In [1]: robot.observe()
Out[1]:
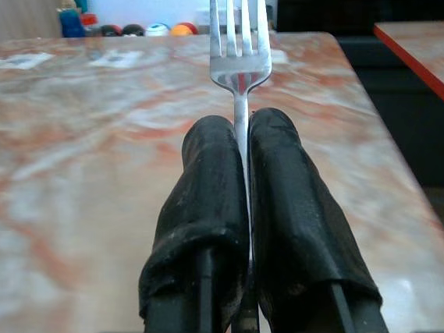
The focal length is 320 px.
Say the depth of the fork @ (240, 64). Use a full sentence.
The fork @ (240, 64) appears at a camera distance of 11.8 centimetres.
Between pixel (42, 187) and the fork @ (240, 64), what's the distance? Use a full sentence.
The real-world distance between pixel (42, 187) and the fork @ (240, 64) is approximately 26.0 centimetres.
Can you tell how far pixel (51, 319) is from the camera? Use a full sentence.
The distance from the camera to pixel (51, 319) is 18.7 centimetres.
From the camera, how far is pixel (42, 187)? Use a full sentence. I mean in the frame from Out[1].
The camera sees pixel (42, 187) at a depth of 29.8 centimetres.
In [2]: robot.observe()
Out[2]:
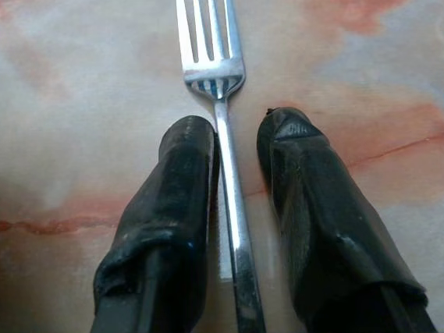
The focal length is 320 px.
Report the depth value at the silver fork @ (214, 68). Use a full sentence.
The silver fork @ (214, 68) lies at roughly 11.6 centimetres from the camera.
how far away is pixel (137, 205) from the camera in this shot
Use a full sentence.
The z-distance from the camera to pixel (137, 205) is 6.3 centimetres.
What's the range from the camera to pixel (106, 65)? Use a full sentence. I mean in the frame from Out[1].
The camera depth at pixel (106, 65) is 64.2 centimetres.
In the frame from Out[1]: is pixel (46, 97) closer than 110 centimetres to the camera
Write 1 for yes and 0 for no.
1
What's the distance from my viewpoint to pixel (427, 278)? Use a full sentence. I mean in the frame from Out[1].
The z-distance from the camera to pixel (427, 278) is 19.7 centimetres.
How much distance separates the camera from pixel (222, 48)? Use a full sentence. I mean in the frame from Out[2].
The distance between the lens and pixel (222, 48) is 12.0 centimetres.
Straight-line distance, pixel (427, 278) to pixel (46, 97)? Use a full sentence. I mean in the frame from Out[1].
The segment joining pixel (427, 278) and pixel (46, 97) has a length of 53.9 centimetres.
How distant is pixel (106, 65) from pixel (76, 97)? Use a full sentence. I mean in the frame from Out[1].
Going straight from pixel (76, 97) to pixel (106, 65) covers 18.1 centimetres.
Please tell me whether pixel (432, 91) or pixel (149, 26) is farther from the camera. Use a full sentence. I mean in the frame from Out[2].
Of the pair pixel (432, 91) and pixel (149, 26), the one farther out is pixel (149, 26).
